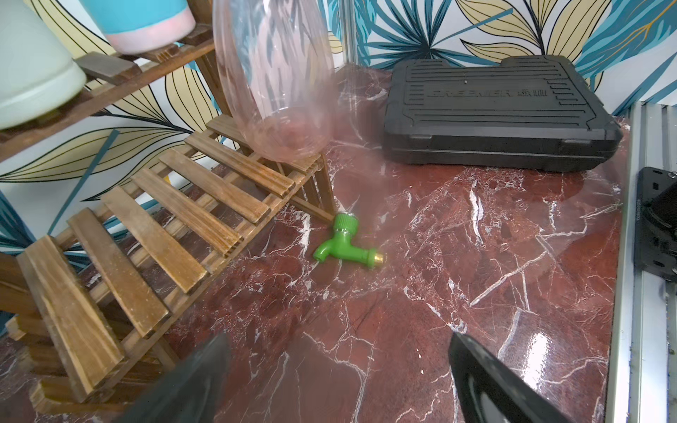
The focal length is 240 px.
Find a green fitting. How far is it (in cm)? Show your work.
Position in the image: (344, 245)
Opposite edges: (348, 261), (353, 215)
Apparent size = sqrt((353 - 348)^2 + (261 - 215)^2) = 46 px
Real size: about 6.8 cm
Depth = focal length * real size / apparent size = 240 * 6.8 / 46 = 35.5 cm
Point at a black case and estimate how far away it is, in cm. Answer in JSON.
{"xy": [494, 109], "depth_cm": 42.9}
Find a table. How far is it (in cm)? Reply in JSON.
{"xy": [439, 293], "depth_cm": 33.1}
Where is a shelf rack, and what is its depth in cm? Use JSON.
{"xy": [153, 237], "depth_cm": 25.3}
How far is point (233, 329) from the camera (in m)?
0.335
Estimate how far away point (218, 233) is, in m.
0.247
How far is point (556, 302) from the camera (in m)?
0.307
